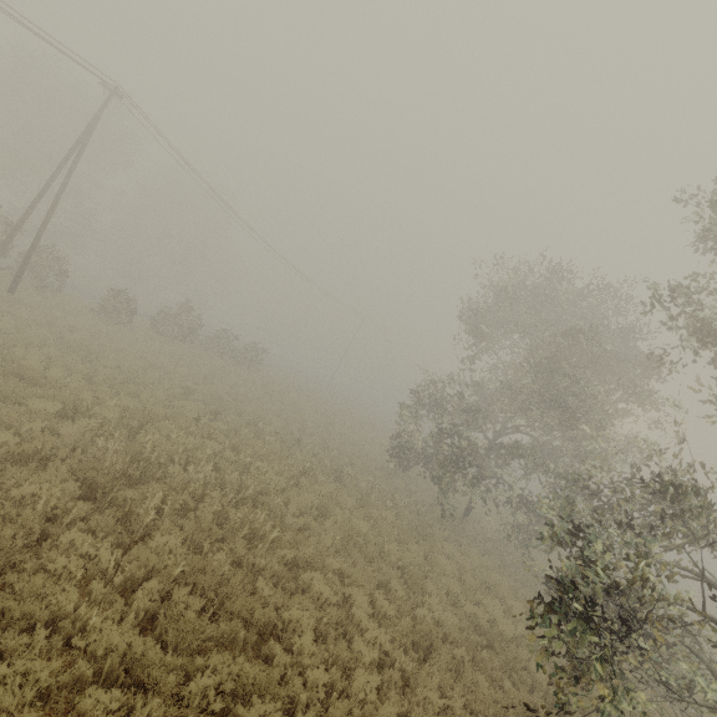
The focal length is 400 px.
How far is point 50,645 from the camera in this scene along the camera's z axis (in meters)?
5.36

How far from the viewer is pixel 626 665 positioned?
19.9 ft

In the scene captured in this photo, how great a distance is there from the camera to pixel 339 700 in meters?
6.39

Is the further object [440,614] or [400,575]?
[400,575]

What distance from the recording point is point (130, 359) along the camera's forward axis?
18817 millimetres

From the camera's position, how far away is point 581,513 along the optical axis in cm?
1036

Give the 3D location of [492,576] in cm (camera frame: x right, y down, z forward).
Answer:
(484, 786, 1431)

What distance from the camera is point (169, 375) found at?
2058 centimetres

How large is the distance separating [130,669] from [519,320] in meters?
19.3

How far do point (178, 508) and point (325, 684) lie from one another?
4907mm

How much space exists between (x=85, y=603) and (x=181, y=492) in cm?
377

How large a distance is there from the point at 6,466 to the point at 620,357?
2137cm

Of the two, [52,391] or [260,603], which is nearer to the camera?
[260,603]

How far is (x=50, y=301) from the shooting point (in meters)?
22.3

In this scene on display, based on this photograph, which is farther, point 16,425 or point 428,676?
point 16,425

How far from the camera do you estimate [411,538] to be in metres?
14.1

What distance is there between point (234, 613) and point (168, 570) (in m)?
1.34

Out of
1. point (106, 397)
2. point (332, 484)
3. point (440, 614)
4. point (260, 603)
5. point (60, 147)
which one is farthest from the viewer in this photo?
point (60, 147)

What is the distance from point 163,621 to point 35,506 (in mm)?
2963

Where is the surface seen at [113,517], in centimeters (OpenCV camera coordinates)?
(-480, 313, 807)

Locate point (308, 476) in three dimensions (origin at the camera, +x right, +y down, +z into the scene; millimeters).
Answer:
(-1917, 4556, 15564)

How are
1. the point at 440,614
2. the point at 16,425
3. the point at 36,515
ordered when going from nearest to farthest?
the point at 36,515
the point at 16,425
the point at 440,614

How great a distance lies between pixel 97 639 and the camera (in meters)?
5.31
